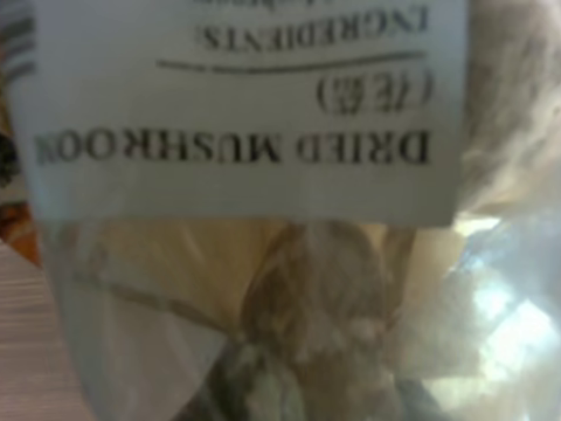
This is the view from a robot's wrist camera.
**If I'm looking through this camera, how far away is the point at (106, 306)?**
210 mm.

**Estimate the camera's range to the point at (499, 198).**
199 mm.

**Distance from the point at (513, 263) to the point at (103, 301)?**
231 mm.

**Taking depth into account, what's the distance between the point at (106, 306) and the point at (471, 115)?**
215 mm.

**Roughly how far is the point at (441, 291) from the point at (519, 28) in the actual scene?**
140 mm.

